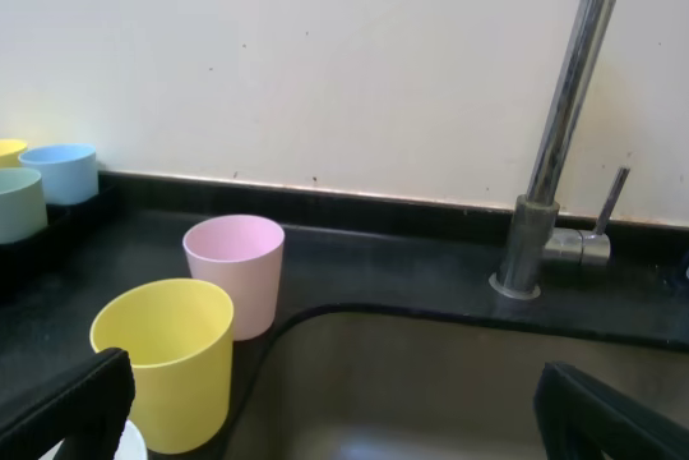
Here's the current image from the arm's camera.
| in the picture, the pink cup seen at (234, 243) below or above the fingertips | above |
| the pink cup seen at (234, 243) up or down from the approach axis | down |
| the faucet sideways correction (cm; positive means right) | 17 |
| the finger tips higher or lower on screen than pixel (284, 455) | higher |
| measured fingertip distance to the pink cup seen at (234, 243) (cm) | 26 |
